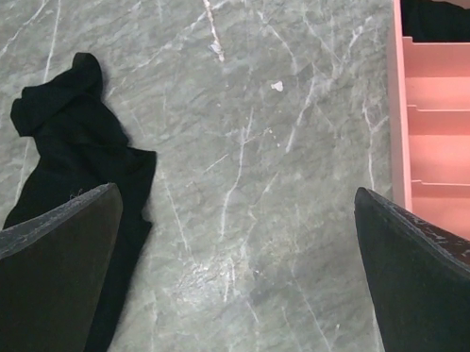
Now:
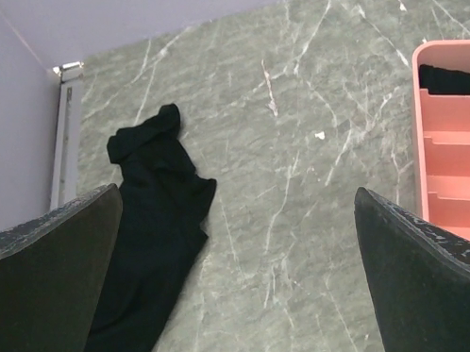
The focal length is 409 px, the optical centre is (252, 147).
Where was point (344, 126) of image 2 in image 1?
[306, 73]
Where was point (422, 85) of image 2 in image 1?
[405, 30]
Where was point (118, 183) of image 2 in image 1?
[35, 160]
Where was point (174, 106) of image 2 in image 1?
[90, 56]
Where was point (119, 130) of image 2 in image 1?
[25, 90]
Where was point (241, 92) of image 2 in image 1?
[175, 28]
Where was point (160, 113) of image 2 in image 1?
[75, 67]
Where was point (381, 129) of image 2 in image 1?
[351, 76]
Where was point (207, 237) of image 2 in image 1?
[151, 224]
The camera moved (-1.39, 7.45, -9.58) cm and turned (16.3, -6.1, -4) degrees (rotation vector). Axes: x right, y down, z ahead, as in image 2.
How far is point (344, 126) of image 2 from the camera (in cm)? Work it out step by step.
Match in image 1: (306, 73)
Lens distortion: small
Without the rotation = (306, 73) rotated by (-16.3, 6.1, 4) degrees = (352, 196)
Disparity in y = 196 − 126 = 70 px
Pixels from centre = 196 − 147 = 49 px
Depth = (focal length × move down − pixels from centre × move ahead) ÷ disparity = (409 × 7.45 − 49 × (-9.58)) ÷ 70 = (3047.05 − (-469.42)) ÷ 70 = 3516.47 ÷ 70 = 50.2 cm
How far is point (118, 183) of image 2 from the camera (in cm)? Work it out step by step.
Match in image 1: (35, 160)
Lens distortion: small
Without the rotation = (35, 160) rotated by (-16.3, 6.1, 4) degrees = (76, 263)
Disparity in y = 263 − 183 = 80 px
Pixels from centre = 263 − 147 = 116 px
Depth = (focal length × move down − pixels from centre × move ahead) ÷ disparity = (409 × 7.45 − 116 × (-9.58)) ÷ 80 = (3047.05 − (-1111.28)) ÷ 80 = 4158.33 ÷ 80 = 52.0 cm
